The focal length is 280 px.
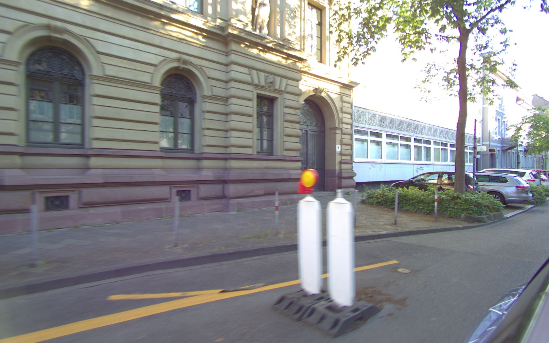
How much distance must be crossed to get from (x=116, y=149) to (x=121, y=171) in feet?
1.90

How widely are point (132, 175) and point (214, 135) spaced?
2863 mm

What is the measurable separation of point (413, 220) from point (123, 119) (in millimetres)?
8614

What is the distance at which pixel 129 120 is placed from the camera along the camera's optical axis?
25.5 feet

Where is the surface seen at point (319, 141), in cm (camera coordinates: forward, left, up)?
(1653, -284, 153)

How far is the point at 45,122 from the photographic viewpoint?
7158mm

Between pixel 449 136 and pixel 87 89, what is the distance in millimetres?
25920

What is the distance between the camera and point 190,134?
31.4 feet

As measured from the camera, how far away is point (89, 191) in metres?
7.06

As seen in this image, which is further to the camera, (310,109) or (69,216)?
(310,109)

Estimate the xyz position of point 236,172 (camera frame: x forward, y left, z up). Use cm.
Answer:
(942, 113, -14)

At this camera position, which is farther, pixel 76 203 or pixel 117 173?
pixel 117 173

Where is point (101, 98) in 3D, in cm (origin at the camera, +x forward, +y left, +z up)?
(735, 440, 175)

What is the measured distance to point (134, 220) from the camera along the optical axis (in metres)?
7.58

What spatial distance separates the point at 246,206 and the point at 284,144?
2880 millimetres

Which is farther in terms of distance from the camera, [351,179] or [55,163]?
[351,179]

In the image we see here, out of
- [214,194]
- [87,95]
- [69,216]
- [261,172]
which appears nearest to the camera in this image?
[69,216]

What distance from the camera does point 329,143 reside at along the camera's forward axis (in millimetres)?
14789

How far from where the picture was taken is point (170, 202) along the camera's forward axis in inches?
329

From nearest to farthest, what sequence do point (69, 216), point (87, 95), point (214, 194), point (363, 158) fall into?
point (69, 216)
point (87, 95)
point (214, 194)
point (363, 158)

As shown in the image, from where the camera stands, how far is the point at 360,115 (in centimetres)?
1611

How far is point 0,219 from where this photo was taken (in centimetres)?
601

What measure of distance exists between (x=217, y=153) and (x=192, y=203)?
178 cm
